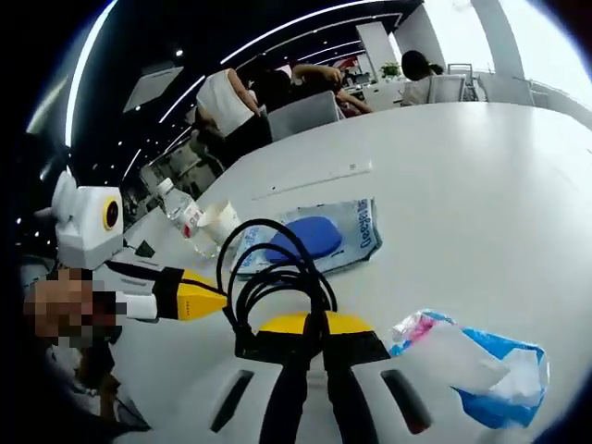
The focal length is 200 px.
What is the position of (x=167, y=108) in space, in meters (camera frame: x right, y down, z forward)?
(-3.505, -2.860, 3.146)

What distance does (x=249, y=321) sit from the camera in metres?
0.214

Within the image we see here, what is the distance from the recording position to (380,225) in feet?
0.842

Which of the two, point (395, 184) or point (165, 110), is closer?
point (395, 184)

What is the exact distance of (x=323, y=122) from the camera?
37.37 inches

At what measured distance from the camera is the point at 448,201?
0.236 m

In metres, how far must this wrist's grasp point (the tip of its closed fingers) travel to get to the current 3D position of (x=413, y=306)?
0.095

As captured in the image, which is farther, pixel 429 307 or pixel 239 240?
pixel 239 240

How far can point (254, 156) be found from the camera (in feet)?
2.974

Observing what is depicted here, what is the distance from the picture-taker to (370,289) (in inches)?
7.61

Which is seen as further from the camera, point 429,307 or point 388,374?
point 429,307

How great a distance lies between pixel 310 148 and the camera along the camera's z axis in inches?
25.43

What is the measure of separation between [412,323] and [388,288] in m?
0.048

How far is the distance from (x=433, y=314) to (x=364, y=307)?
2.76 inches

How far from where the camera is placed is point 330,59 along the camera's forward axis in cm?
361.9

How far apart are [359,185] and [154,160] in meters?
5.971

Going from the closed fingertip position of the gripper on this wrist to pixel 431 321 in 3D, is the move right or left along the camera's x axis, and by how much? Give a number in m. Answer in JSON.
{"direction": "right", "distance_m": 0.097}

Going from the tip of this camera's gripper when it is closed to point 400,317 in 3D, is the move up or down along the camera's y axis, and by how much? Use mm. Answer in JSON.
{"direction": "down", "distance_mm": 31}

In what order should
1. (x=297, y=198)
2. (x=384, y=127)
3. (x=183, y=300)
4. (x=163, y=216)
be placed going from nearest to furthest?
1. (x=183, y=300)
2. (x=297, y=198)
3. (x=384, y=127)
4. (x=163, y=216)

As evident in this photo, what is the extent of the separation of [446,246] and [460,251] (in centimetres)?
1.9

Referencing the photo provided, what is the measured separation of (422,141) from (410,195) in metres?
0.239

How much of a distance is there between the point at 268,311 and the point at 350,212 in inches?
6.99

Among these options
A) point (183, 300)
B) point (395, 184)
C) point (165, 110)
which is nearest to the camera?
point (183, 300)

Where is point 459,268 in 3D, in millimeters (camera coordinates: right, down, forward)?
(158, 46, 162)

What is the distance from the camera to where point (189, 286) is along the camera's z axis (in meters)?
0.140

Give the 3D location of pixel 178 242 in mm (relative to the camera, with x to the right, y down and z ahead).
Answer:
(-403, 52, 495)

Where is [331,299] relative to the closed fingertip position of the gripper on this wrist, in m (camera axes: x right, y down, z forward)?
(0.010, 0.023, 0.071)
